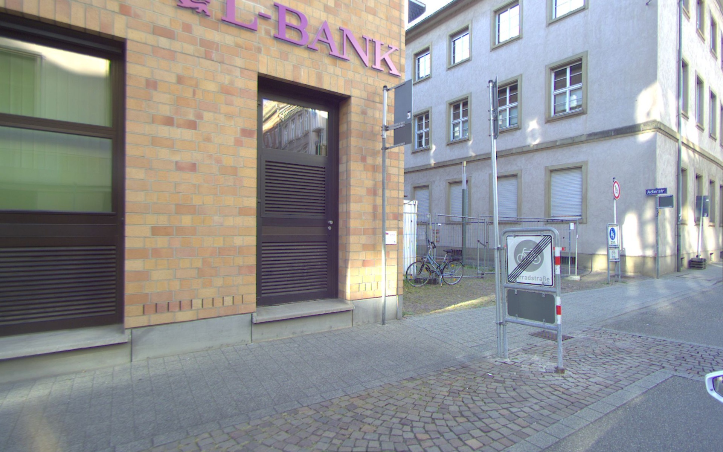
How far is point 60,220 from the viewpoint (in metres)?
4.13

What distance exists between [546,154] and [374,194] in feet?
41.6

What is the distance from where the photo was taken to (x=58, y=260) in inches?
162

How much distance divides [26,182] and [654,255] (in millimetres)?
16816

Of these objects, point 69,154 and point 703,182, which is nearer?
point 69,154

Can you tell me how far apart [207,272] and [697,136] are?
22.2 metres

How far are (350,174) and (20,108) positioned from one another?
4.06 m

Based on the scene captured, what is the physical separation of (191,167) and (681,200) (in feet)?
62.6

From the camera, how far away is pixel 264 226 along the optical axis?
5.44 meters

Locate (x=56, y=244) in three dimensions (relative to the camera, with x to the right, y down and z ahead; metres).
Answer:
(-3.39, 0.16, 4.08)

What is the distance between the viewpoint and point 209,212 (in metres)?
4.69

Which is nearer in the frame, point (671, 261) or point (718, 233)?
point (671, 261)

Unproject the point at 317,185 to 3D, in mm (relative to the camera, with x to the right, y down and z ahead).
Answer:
(-752, -675, 5962)

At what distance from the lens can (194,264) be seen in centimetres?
456

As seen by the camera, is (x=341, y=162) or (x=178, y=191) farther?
(x=341, y=162)

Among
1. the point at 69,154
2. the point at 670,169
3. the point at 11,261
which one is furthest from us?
the point at 670,169

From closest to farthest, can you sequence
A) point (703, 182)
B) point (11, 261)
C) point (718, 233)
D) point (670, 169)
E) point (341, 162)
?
point (11, 261), point (341, 162), point (670, 169), point (703, 182), point (718, 233)

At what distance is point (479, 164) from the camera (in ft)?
61.5

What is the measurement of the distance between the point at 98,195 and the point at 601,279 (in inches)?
509

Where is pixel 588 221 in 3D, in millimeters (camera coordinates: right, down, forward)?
(8874, -287, 14667)

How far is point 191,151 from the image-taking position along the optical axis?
455 centimetres

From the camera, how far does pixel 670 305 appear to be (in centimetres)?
780

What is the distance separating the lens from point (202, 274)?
463cm
